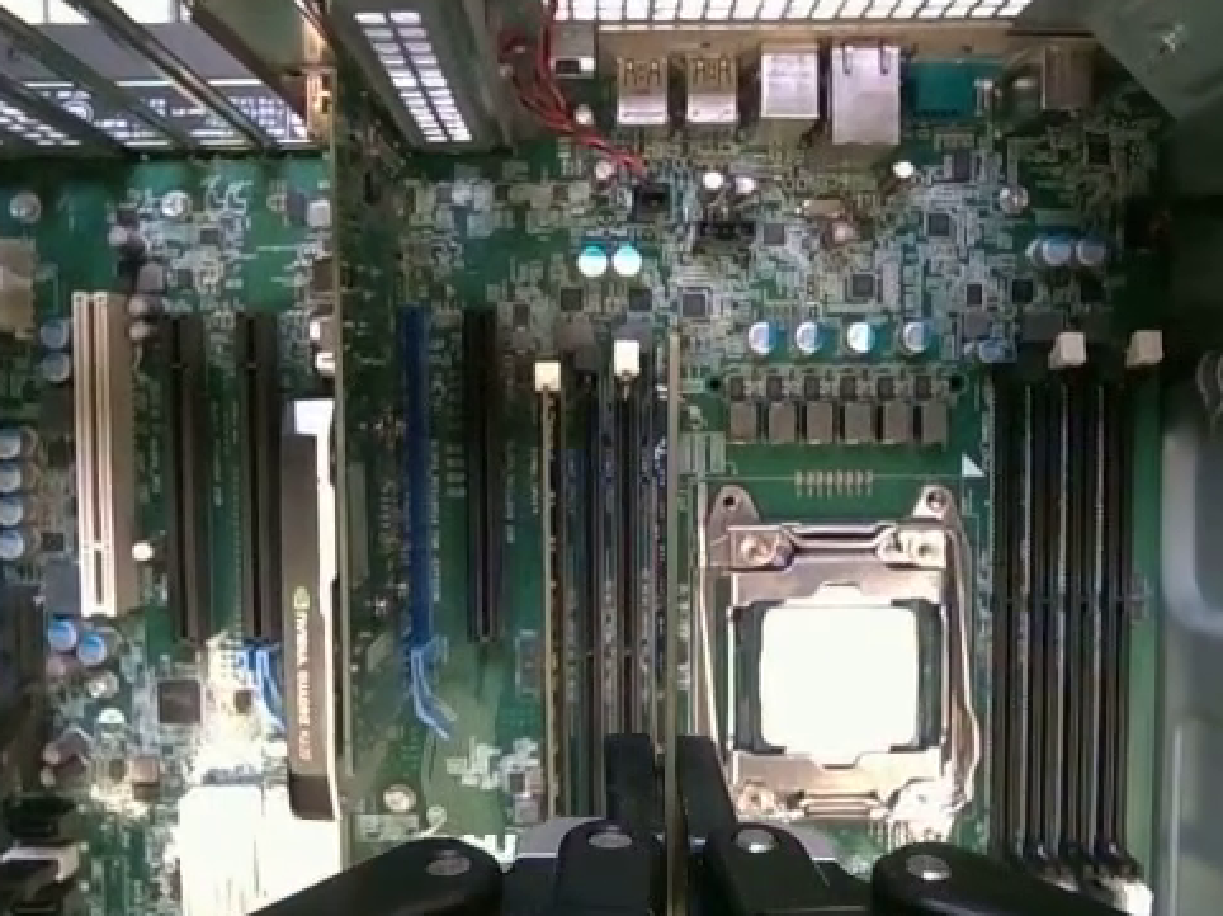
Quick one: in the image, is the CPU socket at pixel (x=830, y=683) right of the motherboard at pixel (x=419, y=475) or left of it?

right

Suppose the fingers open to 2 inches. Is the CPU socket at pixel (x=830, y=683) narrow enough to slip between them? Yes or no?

no

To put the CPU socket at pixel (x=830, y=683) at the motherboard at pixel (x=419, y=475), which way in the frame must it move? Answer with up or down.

up

